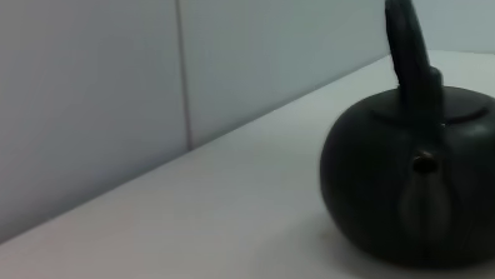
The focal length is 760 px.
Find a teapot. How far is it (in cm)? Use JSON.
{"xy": [431, 178], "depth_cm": 41.0}
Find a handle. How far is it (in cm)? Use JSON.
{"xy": [408, 44], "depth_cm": 42.0}
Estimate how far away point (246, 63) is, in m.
0.72
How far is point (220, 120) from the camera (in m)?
0.70
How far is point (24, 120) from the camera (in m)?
0.53
